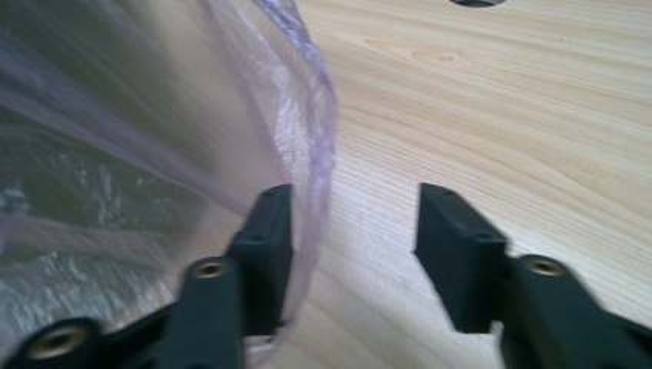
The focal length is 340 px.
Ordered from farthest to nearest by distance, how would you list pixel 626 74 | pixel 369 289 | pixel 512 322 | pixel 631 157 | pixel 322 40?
pixel 322 40 → pixel 626 74 → pixel 631 157 → pixel 369 289 → pixel 512 322

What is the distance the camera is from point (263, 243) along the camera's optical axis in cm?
6.8

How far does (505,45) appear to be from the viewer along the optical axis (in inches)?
8.92

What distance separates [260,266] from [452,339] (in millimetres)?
90

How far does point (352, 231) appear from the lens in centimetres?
15.3

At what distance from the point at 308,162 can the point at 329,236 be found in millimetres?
46

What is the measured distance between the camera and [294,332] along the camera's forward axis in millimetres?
130

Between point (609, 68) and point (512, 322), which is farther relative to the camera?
point (609, 68)

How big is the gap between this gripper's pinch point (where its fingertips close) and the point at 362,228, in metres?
0.04

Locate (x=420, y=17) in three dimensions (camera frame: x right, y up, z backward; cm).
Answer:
(7.5, 13.1, -26.2)

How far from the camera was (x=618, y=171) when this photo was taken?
0.16 meters

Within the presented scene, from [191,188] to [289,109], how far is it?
0.07 meters

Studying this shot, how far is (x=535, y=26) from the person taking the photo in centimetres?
23.6

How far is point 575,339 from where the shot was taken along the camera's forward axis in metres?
0.05

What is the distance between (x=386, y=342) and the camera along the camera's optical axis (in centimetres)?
12.4

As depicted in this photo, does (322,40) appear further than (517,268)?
Yes

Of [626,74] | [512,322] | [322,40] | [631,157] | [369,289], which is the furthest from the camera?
[322,40]

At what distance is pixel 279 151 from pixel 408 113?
79mm

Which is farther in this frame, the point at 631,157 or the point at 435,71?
the point at 435,71

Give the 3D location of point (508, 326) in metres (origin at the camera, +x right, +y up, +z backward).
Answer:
(0.038, -0.030, -0.069)

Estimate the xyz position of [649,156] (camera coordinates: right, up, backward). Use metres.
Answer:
(0.155, 0.014, -0.159)

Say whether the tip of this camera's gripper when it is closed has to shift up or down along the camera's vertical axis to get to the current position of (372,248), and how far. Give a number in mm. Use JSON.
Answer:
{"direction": "down", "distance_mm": 22}

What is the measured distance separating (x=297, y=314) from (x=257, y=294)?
0.07 m

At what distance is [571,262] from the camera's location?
0.13 meters

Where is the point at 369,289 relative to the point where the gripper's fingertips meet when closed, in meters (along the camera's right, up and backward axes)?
(0.009, -0.037, -0.024)

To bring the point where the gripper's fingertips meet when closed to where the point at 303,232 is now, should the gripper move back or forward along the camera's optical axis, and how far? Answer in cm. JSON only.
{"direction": "forward", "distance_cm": 4.3}

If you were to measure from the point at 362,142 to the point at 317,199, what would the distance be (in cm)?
4.4
